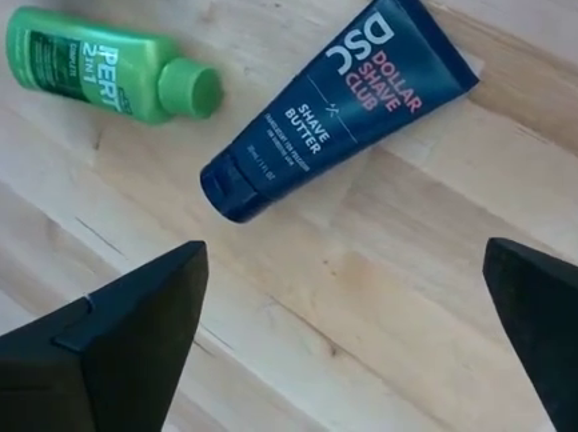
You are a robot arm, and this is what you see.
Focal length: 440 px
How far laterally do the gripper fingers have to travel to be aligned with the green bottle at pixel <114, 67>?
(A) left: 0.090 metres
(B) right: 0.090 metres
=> (A) left: 0.090 metres
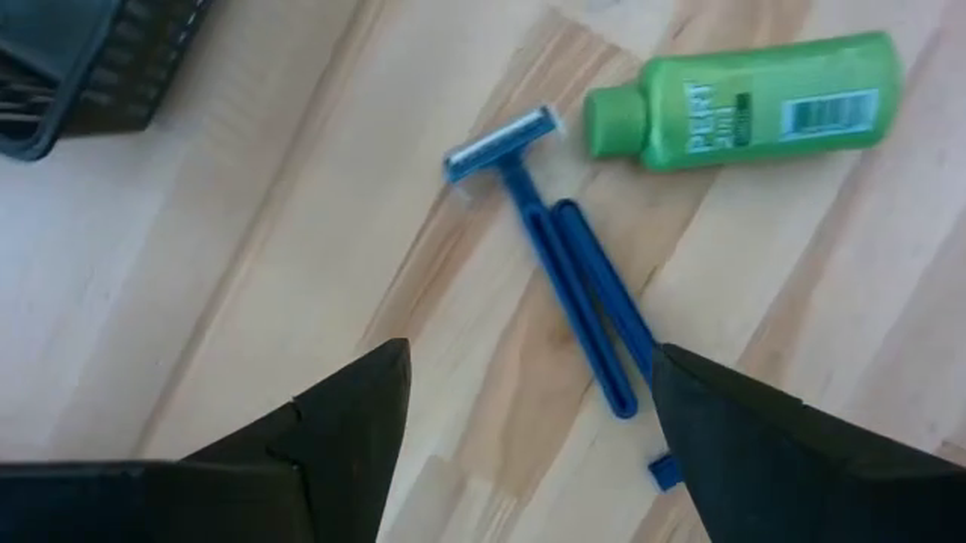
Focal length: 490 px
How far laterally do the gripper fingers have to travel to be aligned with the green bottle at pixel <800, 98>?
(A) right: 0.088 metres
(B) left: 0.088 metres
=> (A) right: 0.088 metres
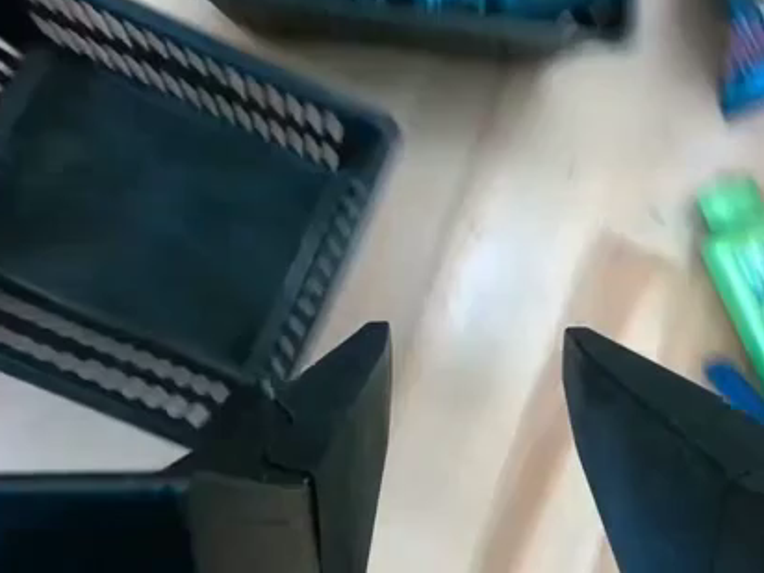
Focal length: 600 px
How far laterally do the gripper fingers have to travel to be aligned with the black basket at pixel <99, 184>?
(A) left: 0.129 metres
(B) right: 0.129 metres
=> (A) left: 0.129 metres
